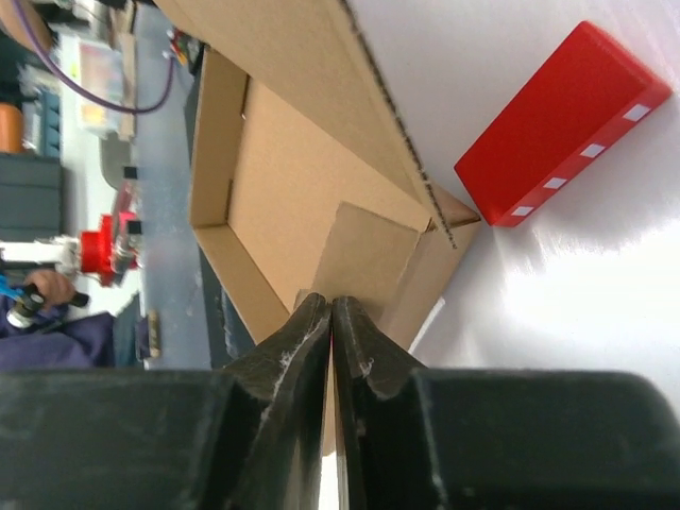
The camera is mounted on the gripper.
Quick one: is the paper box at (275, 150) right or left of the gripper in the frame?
Left
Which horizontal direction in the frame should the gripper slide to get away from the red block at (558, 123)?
Left
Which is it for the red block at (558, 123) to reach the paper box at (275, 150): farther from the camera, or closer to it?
Farther
